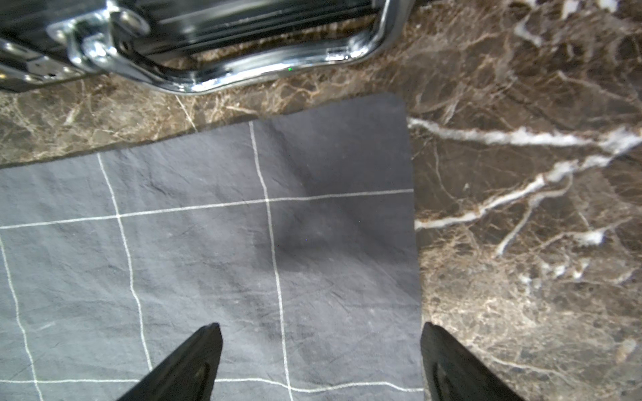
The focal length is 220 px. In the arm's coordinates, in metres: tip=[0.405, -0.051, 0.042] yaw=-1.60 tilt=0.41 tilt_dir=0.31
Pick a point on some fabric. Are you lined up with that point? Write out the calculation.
Fabric: at (246, 226)
Spot straight below the gripper: (327, 295)
Error right in the image ≈ -0.047 m
Error up in the image ≈ 0.037 m
Image right, in the arm's axes = (cos(yaw), sin(yaw)) = (cos(-1.60), sin(-1.60)) = (-0.029, -1.000)
Image up, in the arm's axes = (-sin(yaw), cos(yaw)) = (1.000, -0.029)
Move = error right × image right + error up × image up = -0.047 × (-0.029, -1.000) + 0.037 × (1.000, -0.029) = (0.038, 0.046) m
Goal = tip + move = (0.405, -0.051) + (0.038, 0.046) = (0.443, -0.005) m
Length of the move = √(0.038² + 0.046²) = 0.060 m
Lined up (within 0.02 m)? 0.060 ≥ 0.02, so no
